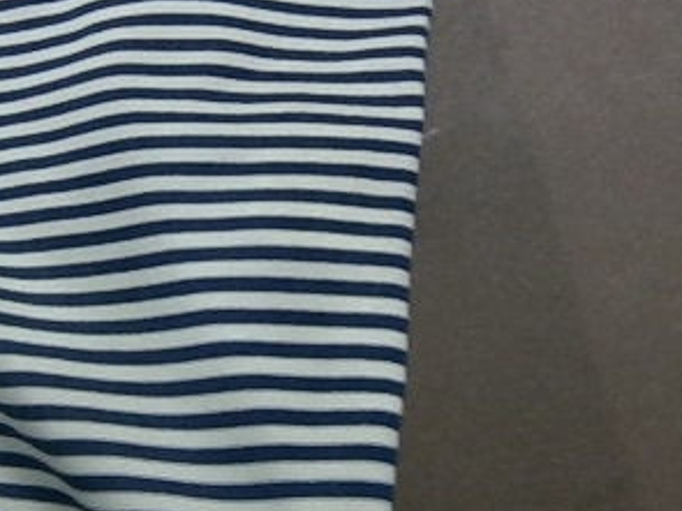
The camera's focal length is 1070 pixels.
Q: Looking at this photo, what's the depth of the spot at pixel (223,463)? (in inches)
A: That's 7.8in.
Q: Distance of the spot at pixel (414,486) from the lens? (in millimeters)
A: It's roughly 211mm from the lens.
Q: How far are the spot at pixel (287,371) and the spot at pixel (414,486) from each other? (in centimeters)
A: 3.4cm
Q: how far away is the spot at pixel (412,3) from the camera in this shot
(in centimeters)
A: Close to 24.0cm.
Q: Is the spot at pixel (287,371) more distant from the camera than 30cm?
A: nope
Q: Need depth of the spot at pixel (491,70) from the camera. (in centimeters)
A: Somewhere near 23.7cm.
